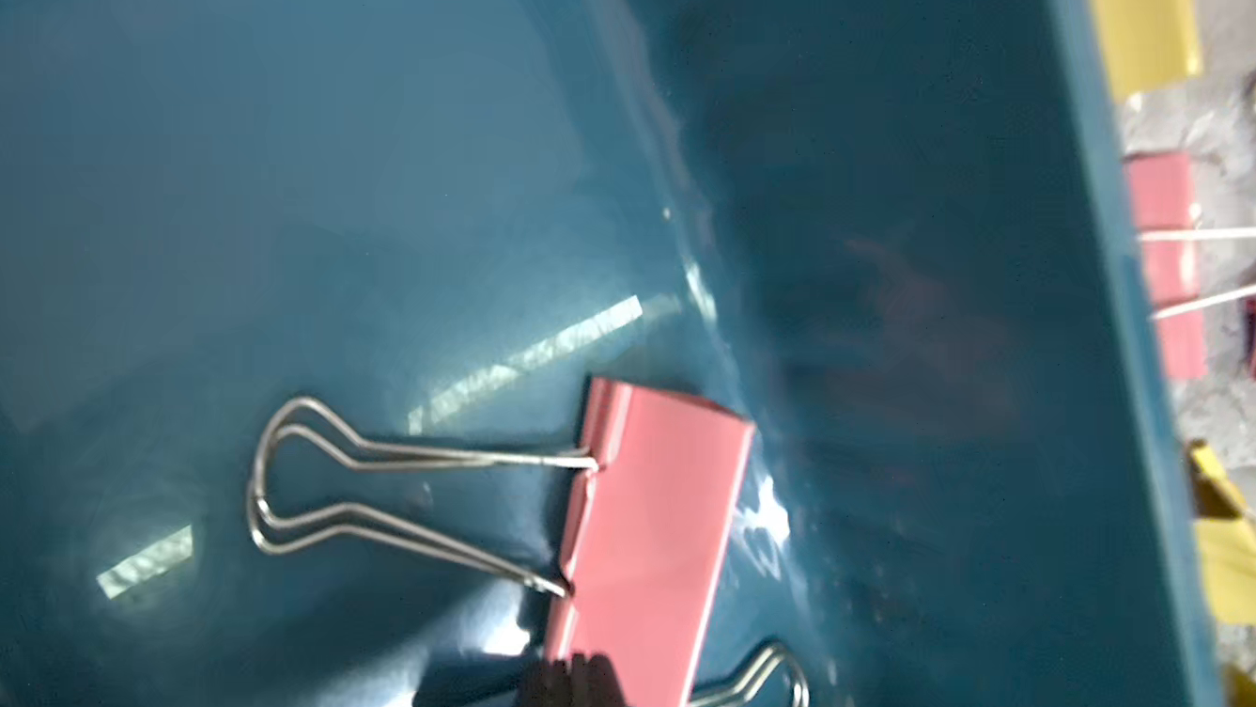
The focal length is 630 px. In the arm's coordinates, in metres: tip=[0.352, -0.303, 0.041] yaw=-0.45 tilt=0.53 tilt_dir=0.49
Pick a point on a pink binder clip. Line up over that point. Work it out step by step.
Pink binder clip: at (648, 543)
Going straight down, the gripper lands at: (534, 617)
Gap right in the image ≈ 0.017 m
Gap up in the image ≈ 0.015 m
Image right, in the arm's axes = (cos(yaw), sin(yaw)) = (cos(-0.45), sin(-0.45)) = (0.900, -0.435)
Image up, in the arm's axes = (-sin(yaw), cos(yaw)) = (0.435, 0.900)
Move = gap right × image right + gap up × image up = 0.017 × (0.900, -0.435) + 0.015 × (0.435, 0.900) = (0.022, 0.006) m
Goal = tip + move = (0.352, -0.303) + (0.022, 0.006) = (0.374, -0.297) m
Length of the move = √(0.022² + 0.006²) = 0.023 m
Already lined up (within 0.02 m)? 0.023 ≥ 0.02, so no
